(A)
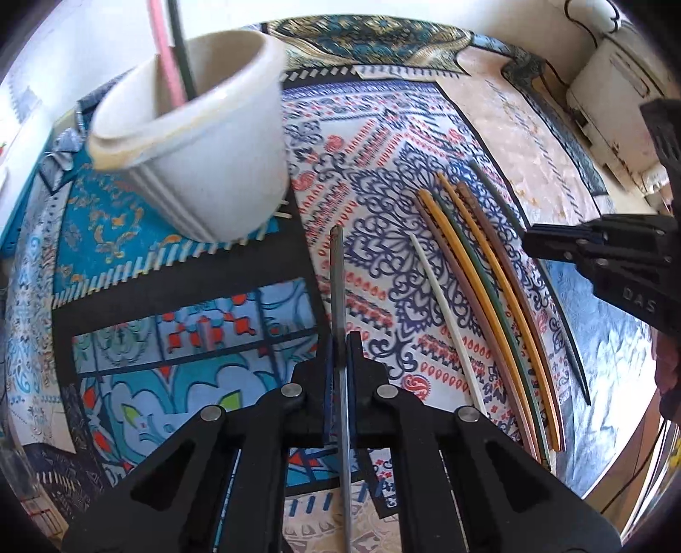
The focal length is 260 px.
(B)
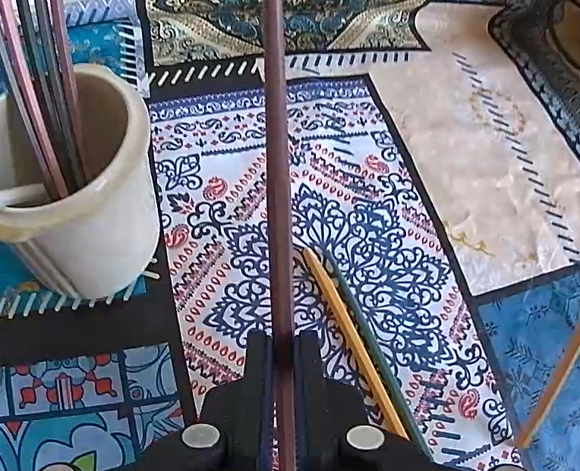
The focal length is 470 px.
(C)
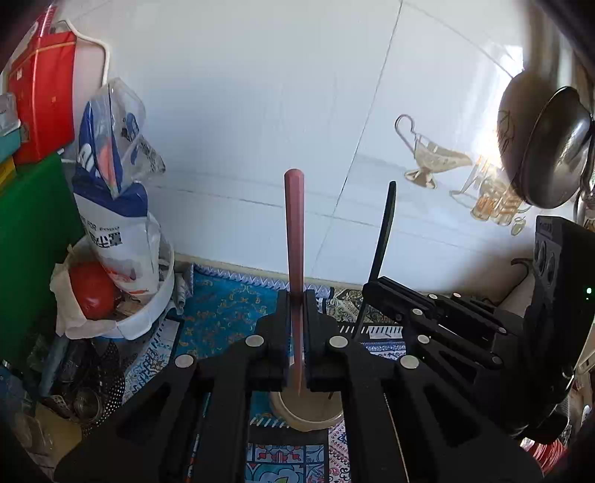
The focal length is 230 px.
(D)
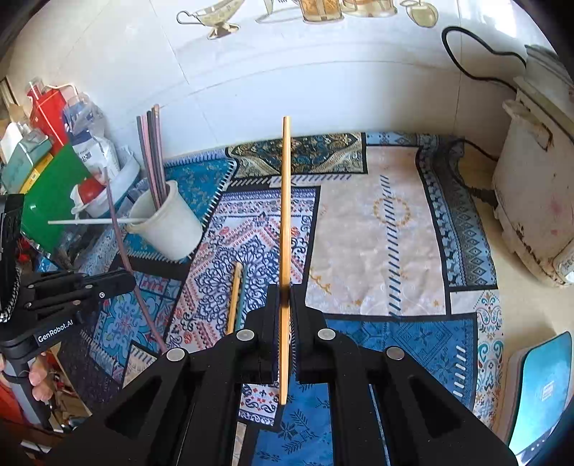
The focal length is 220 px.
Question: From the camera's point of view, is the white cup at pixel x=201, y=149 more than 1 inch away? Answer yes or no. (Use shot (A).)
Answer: yes

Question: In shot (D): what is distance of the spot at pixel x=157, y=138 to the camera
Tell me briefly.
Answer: The spot at pixel x=157, y=138 sits about 10.5 inches away.

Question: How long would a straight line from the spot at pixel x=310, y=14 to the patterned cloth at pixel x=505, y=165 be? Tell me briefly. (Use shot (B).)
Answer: It comes to 8.1 inches.

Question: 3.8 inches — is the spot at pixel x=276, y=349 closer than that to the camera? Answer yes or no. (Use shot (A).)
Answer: no

